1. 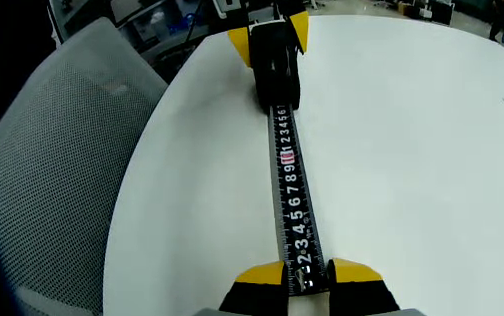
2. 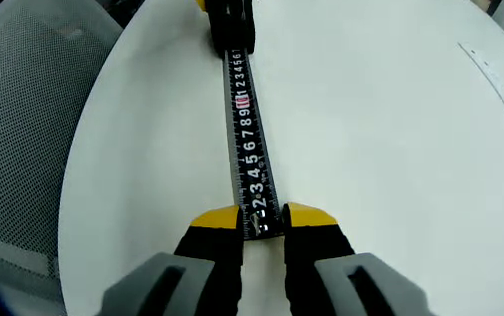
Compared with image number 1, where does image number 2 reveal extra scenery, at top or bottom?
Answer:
bottom
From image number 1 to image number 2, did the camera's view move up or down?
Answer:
down
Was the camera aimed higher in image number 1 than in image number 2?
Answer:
yes
